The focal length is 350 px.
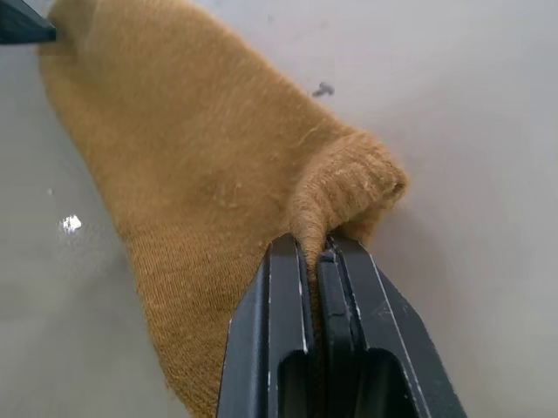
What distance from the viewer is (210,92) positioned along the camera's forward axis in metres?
0.124

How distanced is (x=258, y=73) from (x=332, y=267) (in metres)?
0.078

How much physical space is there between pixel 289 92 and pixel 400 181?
47mm

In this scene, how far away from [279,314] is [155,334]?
4.7 centimetres

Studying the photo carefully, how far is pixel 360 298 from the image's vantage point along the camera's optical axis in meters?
0.065

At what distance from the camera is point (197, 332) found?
9.1 centimetres

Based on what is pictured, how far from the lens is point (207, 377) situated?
0.273ft

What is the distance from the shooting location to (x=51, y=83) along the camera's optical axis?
15.8 centimetres

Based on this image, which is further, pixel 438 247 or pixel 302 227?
pixel 438 247

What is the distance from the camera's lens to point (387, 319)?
6.1 cm

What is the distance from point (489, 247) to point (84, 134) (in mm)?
154

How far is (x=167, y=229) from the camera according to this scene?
109 mm

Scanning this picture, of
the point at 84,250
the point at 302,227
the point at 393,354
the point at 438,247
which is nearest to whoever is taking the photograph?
the point at 393,354

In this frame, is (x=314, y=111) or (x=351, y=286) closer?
(x=351, y=286)

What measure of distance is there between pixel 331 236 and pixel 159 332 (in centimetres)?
5.2

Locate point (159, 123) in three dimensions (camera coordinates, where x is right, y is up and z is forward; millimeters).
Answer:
(-43, 32, 129)

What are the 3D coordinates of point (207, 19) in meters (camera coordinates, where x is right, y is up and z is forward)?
(-0.025, 0.072, 0.131)

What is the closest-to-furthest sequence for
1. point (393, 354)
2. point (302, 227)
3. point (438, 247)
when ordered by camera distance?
point (393, 354) → point (302, 227) → point (438, 247)

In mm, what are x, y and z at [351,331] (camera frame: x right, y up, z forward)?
(14, -22, 60)

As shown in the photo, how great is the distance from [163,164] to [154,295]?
1.91 inches

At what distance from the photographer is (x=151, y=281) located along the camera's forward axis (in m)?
0.100

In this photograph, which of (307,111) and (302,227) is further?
(307,111)

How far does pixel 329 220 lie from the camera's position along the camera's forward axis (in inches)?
3.46
